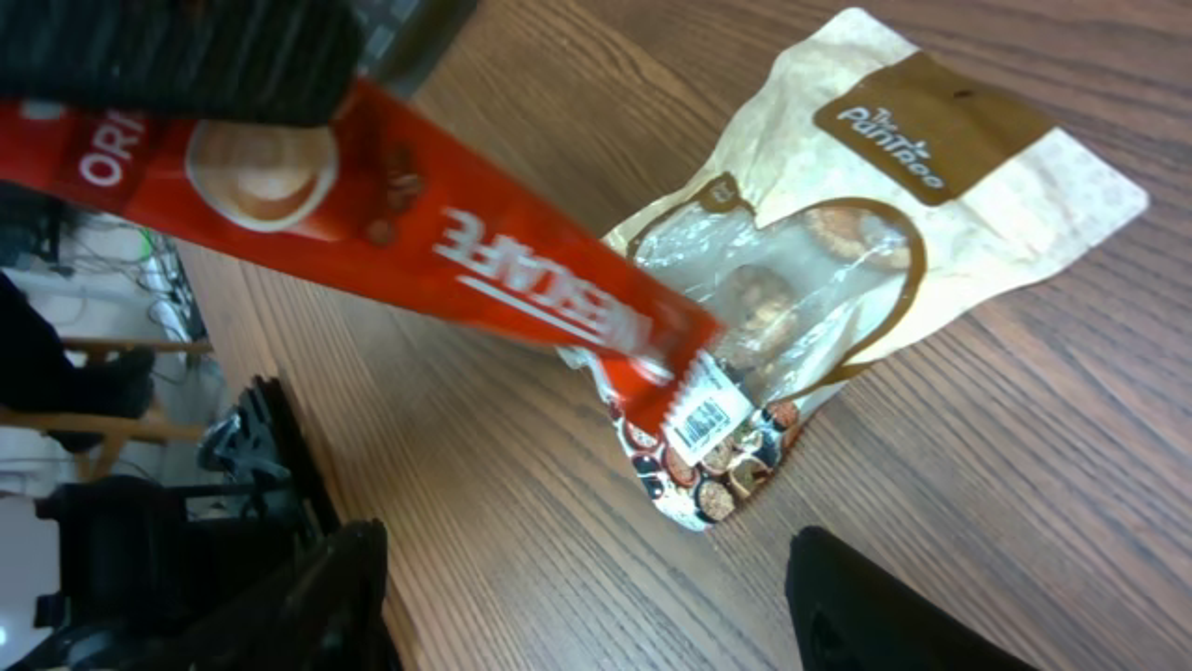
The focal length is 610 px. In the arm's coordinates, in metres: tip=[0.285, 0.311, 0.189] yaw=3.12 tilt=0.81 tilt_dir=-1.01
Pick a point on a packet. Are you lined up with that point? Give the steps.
Packet: at (891, 196)
Where the gripper would land if lowered vertically: (818, 502)
Gap right in the image ≈ 0.041 m
Gap up in the image ≈ 0.122 m
Image right, in the arm's axes = (cos(yaw), sin(yaw)) = (cos(3.12), sin(3.12)) = (-1.000, 0.022)
Image up, in the arm's axes = (-sin(yaw), cos(yaw)) = (-0.022, -1.000)
Move = gap right * image right + gap up * image up = 0.041 * (-1.000, 0.022) + 0.122 * (-0.022, -1.000) = (-0.044, -0.121) m
Goal = tip + move = (0.285, 0.311) + (-0.044, -0.121) = (0.241, 0.190) m
Length of the move = sqrt((-0.044)^2 + (-0.121)^2) = 0.129 m
Lined up (within 0.02 m)? 0.129 >= 0.02, so no
